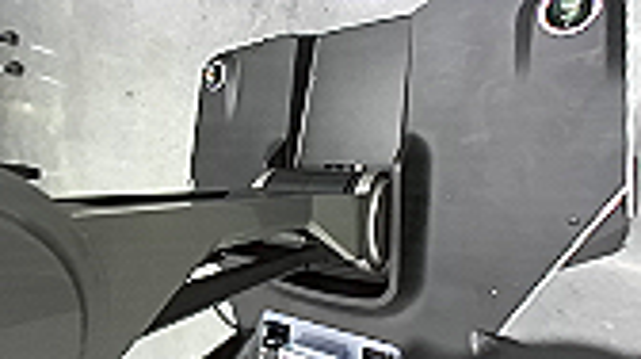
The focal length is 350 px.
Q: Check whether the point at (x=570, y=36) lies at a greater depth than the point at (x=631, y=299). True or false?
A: false
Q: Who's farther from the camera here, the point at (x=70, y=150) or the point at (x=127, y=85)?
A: the point at (x=70, y=150)
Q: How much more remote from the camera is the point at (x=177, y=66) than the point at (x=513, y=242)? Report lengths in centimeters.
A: ~73.5 cm
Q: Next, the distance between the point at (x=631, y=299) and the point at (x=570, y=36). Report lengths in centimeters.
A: ~45.7 cm
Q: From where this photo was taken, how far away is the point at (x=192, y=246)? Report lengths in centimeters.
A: ~21.0 cm
